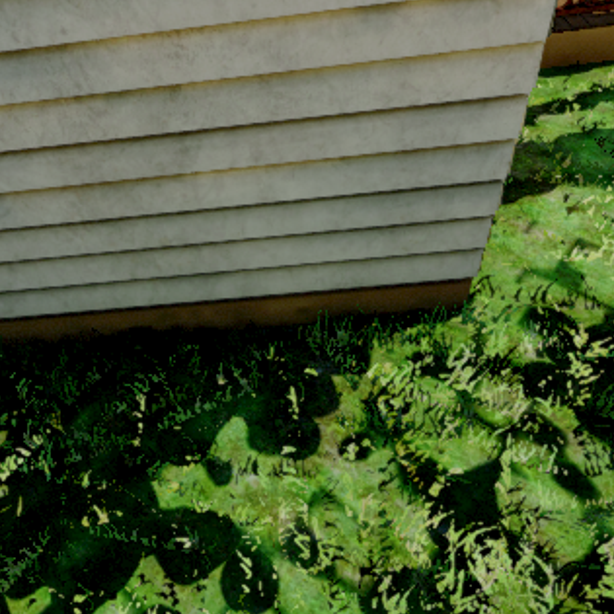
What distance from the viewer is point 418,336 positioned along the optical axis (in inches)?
157

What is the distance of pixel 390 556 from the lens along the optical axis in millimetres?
3273

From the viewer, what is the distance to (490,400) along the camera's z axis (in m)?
3.71

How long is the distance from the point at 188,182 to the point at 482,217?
1551 millimetres

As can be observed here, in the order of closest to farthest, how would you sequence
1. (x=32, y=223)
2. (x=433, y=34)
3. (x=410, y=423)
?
(x=433, y=34) < (x=32, y=223) < (x=410, y=423)

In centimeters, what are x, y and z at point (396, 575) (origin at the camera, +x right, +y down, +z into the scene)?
(37, 120, 322)

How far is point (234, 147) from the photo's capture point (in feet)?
9.20

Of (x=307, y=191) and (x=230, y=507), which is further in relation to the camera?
(x=230, y=507)

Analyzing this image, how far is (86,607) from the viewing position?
10.0 feet

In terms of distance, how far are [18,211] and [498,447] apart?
2.75 metres

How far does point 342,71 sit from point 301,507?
6.95 ft

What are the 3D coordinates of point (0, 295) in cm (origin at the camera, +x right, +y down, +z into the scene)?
(-180, -7, 342)

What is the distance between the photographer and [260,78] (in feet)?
8.33

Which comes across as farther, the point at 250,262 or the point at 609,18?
the point at 609,18

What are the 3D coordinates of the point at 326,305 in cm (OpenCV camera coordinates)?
(9, -4, 391)

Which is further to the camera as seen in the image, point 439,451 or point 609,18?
point 609,18

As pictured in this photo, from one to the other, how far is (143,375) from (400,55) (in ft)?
7.72

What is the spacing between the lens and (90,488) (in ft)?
11.1

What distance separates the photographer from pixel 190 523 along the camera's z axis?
3.30 metres

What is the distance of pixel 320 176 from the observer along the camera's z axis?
303 centimetres

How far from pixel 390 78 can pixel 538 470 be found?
2106 millimetres

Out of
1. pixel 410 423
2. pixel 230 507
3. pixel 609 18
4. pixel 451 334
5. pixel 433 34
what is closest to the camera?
pixel 433 34

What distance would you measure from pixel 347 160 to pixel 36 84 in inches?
57.9
